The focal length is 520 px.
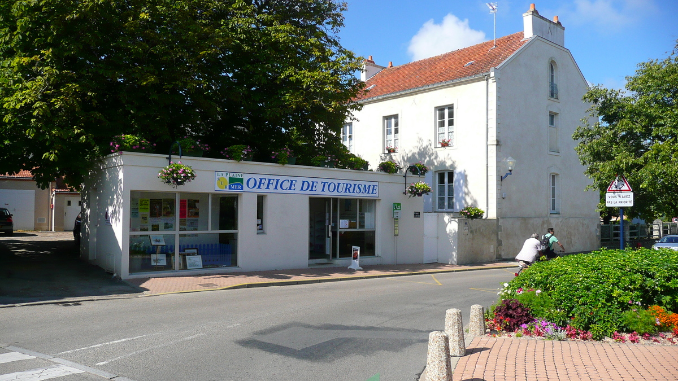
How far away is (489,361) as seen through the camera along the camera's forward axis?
6.33 m

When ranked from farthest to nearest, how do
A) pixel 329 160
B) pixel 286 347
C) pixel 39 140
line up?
pixel 329 160 → pixel 39 140 → pixel 286 347

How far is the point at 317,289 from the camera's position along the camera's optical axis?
13.5m

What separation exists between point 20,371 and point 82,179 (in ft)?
40.7

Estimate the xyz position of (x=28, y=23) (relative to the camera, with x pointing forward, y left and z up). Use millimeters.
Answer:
(13992, 8370, 4493)

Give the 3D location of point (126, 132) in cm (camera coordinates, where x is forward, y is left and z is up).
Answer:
(1570, 642, 176)

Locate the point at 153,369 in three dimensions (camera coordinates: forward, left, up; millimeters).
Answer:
(6109, 2178, -2115)

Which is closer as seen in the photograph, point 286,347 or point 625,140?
point 286,347

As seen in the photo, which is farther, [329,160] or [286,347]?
[329,160]

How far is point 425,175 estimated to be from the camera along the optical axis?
1011 inches

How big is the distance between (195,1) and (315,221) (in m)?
8.70

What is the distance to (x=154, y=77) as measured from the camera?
14.7 metres

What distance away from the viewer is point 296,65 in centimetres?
1844

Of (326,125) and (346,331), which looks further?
(326,125)

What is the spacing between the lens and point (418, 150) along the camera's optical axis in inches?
1031

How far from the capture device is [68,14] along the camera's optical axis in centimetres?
1377

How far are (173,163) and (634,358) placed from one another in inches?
458

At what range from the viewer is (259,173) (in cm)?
1636

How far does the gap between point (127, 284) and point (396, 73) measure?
851 inches

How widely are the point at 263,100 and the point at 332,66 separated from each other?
2.77 m

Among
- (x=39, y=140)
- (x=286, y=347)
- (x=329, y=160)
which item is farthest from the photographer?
(x=329, y=160)

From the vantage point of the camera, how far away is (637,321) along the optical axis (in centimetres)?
720

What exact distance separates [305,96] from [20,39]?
8.47 m
